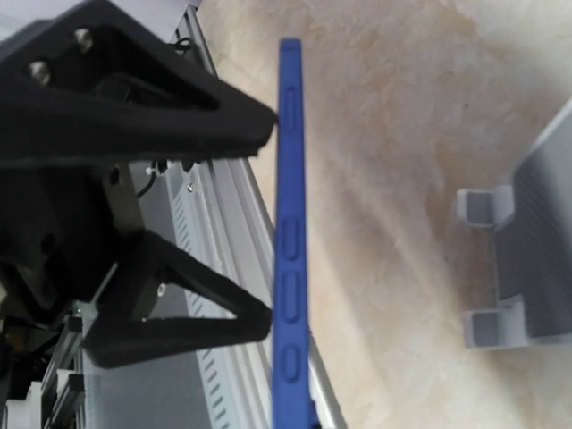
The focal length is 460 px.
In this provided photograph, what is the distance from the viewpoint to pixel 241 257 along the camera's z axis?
358 millimetres

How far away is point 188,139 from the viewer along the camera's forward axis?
0.111m

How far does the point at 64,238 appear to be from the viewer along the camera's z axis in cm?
16.2

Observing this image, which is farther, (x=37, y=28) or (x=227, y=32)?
(x=227, y=32)

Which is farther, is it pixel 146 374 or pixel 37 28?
pixel 146 374

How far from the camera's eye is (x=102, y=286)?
0.197m

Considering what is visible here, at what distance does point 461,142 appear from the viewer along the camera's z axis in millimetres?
212

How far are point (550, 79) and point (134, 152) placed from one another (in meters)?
0.174

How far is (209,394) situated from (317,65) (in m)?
0.269

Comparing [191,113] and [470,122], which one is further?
[470,122]

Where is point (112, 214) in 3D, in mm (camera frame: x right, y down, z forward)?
(-71, 0, 184)

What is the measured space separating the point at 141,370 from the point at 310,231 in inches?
12.03

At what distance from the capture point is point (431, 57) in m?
0.238

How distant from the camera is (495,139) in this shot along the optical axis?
0.197m

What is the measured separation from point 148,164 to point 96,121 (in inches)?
20.67

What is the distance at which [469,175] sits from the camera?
0.672 ft

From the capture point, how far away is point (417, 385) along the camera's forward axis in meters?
0.203

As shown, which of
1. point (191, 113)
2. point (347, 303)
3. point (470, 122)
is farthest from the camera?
point (347, 303)

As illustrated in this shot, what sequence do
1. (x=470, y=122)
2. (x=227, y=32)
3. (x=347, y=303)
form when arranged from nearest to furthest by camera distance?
(x=470, y=122) → (x=347, y=303) → (x=227, y=32)

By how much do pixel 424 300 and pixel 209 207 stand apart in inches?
9.93

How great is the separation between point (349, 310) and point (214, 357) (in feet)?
0.491

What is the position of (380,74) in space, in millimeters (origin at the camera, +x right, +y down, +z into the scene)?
(61, -86, 271)

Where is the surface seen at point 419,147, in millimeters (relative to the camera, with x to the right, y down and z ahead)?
(73, -36, 234)
